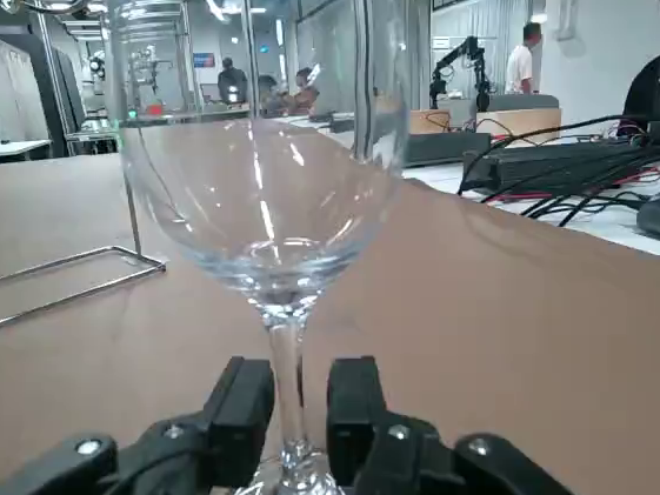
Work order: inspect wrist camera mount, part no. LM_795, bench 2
Prompt: How much distance separates the camera from the spot at pixel (25,42) in millimetres? Roughly is fine. Format: JSON
Response: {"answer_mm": 4980}

Prompt: Tell me how far into the scene the goblet @ (262,171) sits, measured from the camera. (Unit: millimetres) Roughly is fine. Format: JSON
Response: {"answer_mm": 112}

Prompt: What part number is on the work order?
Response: The part number is LM_795.

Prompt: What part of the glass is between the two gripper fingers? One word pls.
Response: Stem

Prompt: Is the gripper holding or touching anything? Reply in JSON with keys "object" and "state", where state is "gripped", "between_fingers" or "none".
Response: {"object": "wine glass", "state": "between_fingers"}

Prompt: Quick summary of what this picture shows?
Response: A clear stemmed glass stands on a brown-covered table in front of a black two-finger gripper, with a metal wire stand, black cables, a robot arm and people in the lab behind it.

